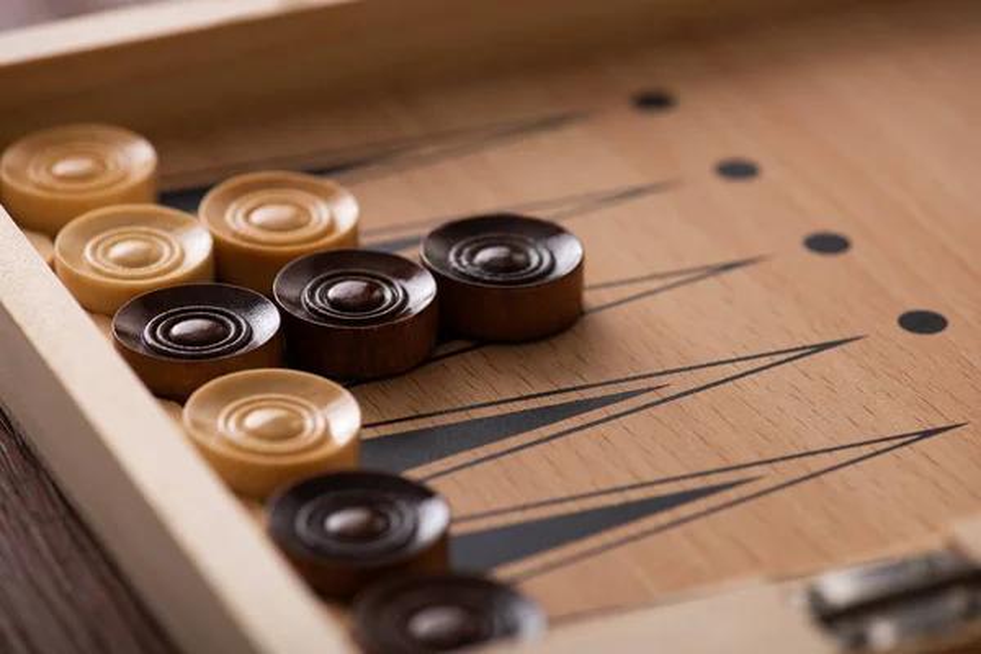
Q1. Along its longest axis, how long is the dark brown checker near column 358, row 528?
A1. 2.7 cm

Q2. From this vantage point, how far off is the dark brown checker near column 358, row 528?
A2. 41.0 cm

